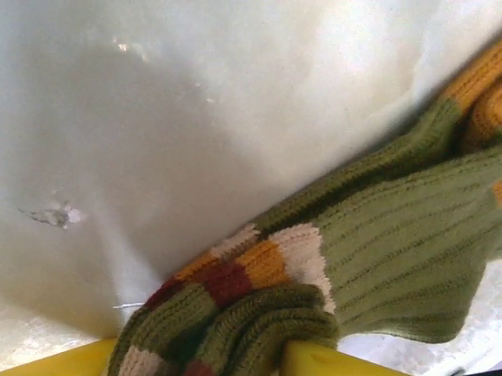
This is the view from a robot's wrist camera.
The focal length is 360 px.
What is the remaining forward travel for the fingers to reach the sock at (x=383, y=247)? 1.1 centimeters
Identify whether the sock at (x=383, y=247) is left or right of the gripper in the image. right
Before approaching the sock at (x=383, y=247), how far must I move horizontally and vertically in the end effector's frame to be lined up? right: 4.5 centimeters / up: 2.6 centimeters
